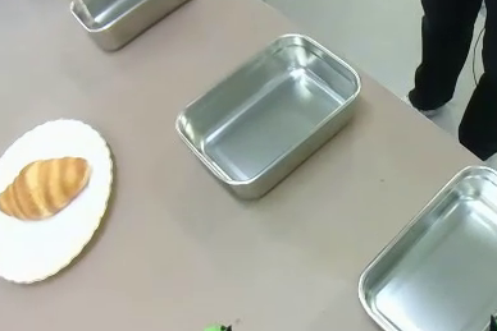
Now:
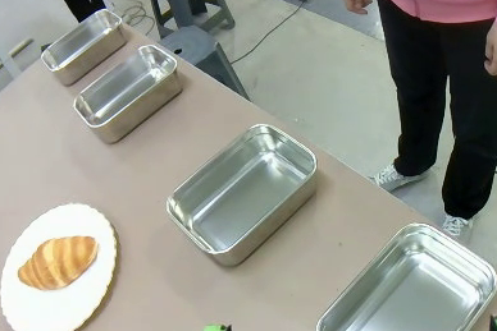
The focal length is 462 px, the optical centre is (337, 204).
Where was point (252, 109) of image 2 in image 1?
[280, 17]
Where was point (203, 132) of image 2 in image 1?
[220, 41]
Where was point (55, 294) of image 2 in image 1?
[39, 226]
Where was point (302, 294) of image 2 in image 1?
[336, 238]
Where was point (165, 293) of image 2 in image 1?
[170, 228]
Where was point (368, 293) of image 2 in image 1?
[416, 242]
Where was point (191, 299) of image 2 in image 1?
[201, 237]
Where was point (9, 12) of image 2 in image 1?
out of view
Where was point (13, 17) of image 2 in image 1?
out of view
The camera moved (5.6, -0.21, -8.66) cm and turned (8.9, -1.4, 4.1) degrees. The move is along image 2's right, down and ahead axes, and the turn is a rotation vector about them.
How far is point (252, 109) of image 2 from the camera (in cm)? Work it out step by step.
Same point in image 1: (280, 17)
Lens distortion: too large to triangulate
Depth by eye: about 71.8 cm
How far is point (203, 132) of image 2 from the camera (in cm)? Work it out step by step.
Same point in image 1: (220, 41)
Lens distortion: too large to triangulate
Depth by eye: about 70.5 cm
